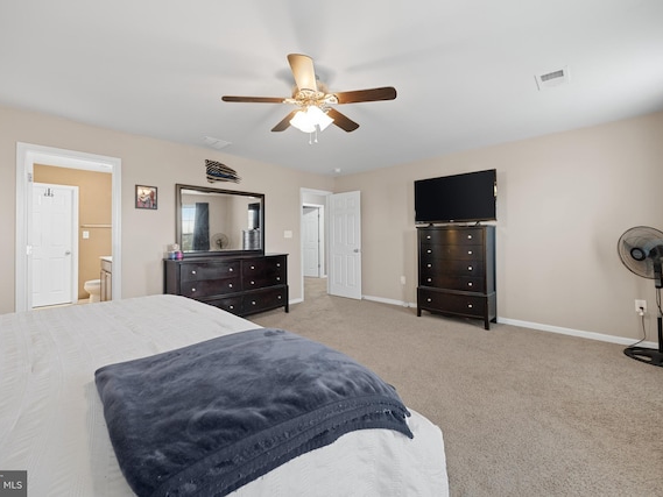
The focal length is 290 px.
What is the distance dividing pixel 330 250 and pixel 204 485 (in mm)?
5463

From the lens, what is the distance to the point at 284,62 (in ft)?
6.72

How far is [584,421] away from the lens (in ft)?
6.08

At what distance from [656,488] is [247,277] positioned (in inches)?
149

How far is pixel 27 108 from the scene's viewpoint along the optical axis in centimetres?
262

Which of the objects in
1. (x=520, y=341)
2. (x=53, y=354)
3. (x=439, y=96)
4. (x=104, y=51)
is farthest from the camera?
(x=520, y=341)

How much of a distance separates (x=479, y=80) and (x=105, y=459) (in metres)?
3.01

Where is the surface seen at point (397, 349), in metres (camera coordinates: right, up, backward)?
(0.67, -1.04, -2.98)

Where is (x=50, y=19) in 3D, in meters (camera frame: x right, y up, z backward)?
(-1.63, 1.33, -1.58)

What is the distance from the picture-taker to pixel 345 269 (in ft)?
18.7

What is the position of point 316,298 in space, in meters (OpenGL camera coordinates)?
(-0.31, -0.96, -5.51)

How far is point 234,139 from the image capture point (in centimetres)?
354

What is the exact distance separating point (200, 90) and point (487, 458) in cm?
323

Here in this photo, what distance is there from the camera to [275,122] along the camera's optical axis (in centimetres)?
310

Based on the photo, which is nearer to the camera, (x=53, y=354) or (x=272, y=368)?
(x=272, y=368)

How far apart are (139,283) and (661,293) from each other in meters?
5.68

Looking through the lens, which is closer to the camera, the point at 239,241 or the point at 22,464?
the point at 22,464

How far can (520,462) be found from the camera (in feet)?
4.97

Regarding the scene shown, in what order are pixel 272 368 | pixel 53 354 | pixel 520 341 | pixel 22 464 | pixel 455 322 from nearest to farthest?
pixel 22 464
pixel 272 368
pixel 53 354
pixel 520 341
pixel 455 322

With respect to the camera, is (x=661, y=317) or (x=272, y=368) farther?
(x=661, y=317)

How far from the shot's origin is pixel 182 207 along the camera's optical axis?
12.2 feet

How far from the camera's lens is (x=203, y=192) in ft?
12.9

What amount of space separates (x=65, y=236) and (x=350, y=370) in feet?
19.5
